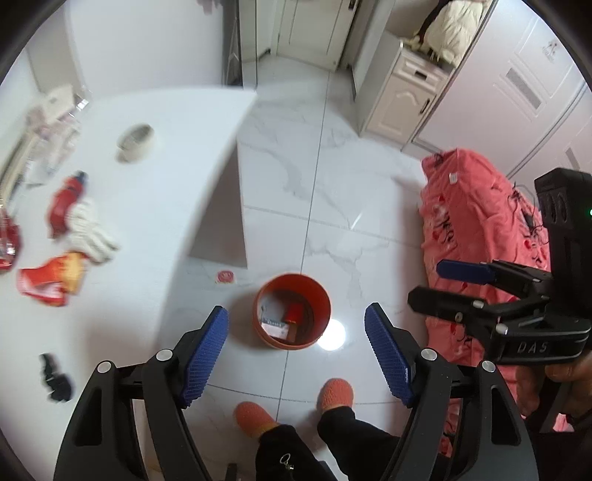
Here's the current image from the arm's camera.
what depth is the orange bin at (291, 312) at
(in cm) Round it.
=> 82cm
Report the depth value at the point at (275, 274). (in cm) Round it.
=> 92cm
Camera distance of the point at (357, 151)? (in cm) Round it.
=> 131cm
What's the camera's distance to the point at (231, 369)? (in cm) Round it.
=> 74cm
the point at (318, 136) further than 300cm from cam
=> nope
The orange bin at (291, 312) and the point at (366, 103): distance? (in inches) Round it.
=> 57in
